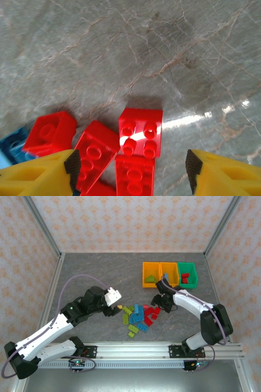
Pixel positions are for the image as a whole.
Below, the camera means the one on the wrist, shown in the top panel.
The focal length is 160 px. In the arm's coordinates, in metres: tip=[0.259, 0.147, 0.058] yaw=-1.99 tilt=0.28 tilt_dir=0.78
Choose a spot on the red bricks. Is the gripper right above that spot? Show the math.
Red bricks: at (141, 132)
Going straight down, the gripper lands at: (141, 132)
Gap right in the picture ≈ -0.001 m
Gap up in the picture ≈ 0.000 m
Picture right, in the arm's axes = (cos(yaw), sin(yaw)) = (cos(-1.99), sin(-1.99)) = (-0.407, -0.913)
Picture up, in the arm's axes = (-sin(yaw), cos(yaw)) = (0.913, -0.407)
Move = gap right × picture right + gap up × picture up = -0.001 × (-0.407, -0.913) + 0.000 × (0.913, -0.407) = (0.000, 0.001) m
Goal = tip + move = (0.259, 0.147) + (0.000, 0.001) = (0.259, 0.148) m
Distance to move = √(0.000² + 0.001²) = 0.001 m
Lined up (within 0.02 m)? 0.001 < 0.02, so yes
